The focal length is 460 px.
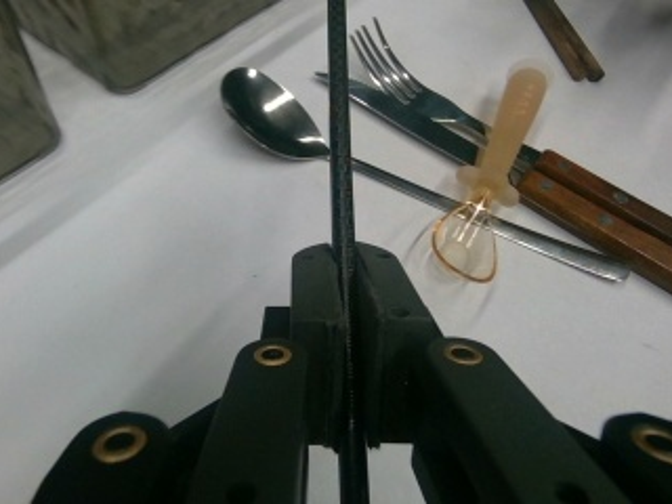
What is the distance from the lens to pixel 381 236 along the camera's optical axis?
0.19m

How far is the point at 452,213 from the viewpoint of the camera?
19.2cm

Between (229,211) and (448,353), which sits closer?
(448,353)

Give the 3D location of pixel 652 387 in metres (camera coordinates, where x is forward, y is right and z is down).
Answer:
(0.174, 0.114, 0.049)

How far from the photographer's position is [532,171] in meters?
0.21

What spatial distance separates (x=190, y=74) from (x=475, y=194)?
5.63 inches

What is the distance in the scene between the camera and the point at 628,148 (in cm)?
24.2

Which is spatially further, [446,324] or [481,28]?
[481,28]

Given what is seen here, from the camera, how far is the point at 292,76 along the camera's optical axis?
0.23 metres

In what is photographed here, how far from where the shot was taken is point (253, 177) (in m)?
0.19

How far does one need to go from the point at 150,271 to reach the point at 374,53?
15.7cm

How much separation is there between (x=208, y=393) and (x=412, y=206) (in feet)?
0.36

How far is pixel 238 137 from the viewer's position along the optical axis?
0.653 ft

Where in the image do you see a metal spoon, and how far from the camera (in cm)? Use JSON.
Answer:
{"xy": [267, 112], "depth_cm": 18.9}

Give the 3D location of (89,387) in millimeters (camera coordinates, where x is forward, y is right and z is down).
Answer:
(136, -77, 42)

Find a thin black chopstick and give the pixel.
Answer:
[337,127]

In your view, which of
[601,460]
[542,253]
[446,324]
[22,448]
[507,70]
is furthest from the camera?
[507,70]

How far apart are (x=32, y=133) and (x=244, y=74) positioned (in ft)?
0.28

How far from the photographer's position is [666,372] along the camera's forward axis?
0.18 metres
